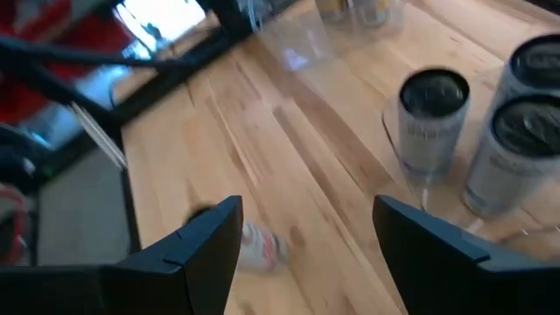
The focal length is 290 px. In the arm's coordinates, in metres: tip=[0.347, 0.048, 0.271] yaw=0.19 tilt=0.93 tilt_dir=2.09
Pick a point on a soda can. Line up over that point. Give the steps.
Soda can: pixel (531, 68)
Going straight down, the gripper lands at: (388, 277)
Error right in the picture ≈ 0.143 m
Error up in the picture ≈ 0.130 m
Picture right, in the arm's axes = (cos(yaw), sin(yaw)) = (cos(0.19), sin(0.19)) = (0.982, 0.189)
Picture up, in the arm's axes = (-sin(yaw), cos(yaw)) = (-0.189, 0.982)
Move = error right × picture right + error up × picture up = 0.143 × (0.982, 0.189) + 0.130 × (-0.189, 0.982) = (0.116, 0.155) m
Target = tip + move = (0.347, 0.048) + (0.116, 0.155) = (0.463, 0.203) m
Distance to move = √(0.116² + 0.155²) = 0.194 m
Lined up already (within 0.02 m)? 0.194 ≥ 0.02, so no
